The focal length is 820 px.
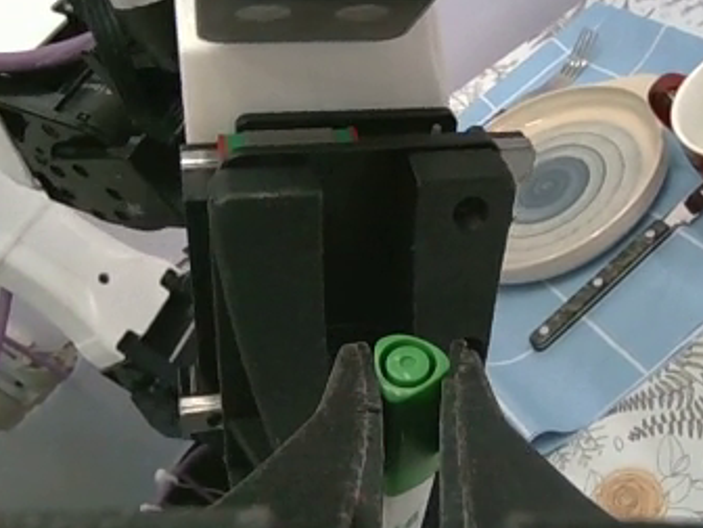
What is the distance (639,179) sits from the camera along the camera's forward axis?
537 millimetres

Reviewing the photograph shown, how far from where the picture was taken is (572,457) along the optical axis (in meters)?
0.446

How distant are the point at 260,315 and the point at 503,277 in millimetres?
395

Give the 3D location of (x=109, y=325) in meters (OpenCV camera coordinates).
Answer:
(-0.138, 0.036, 0.487)

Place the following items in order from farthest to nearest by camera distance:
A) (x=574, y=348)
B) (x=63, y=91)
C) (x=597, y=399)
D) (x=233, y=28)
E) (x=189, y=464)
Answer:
(x=189, y=464) → (x=574, y=348) → (x=597, y=399) → (x=63, y=91) → (x=233, y=28)

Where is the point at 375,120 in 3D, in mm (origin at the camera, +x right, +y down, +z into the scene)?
(5, -31, 181)

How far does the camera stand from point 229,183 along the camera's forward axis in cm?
16.2

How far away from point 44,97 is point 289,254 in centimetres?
17.2

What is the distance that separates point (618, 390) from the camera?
45.6 centimetres

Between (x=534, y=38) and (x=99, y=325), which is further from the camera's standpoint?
(x=534, y=38)

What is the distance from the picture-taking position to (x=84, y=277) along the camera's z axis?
484mm

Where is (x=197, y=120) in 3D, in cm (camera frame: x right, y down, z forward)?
(-3.2, -3.0, 17.6)

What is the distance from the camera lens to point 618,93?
1.963 ft

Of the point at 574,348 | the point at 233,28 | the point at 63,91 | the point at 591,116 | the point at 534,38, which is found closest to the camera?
the point at 233,28

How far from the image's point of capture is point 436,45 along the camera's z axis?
0.177 meters

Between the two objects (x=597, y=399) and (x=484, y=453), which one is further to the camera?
(x=597, y=399)

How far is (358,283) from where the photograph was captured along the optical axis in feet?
0.616

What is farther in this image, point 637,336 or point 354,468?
point 637,336

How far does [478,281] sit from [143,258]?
360mm

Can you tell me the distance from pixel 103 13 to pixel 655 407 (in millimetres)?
345

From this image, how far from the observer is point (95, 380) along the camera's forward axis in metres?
0.810

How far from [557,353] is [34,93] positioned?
0.330m

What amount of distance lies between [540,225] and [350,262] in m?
0.406
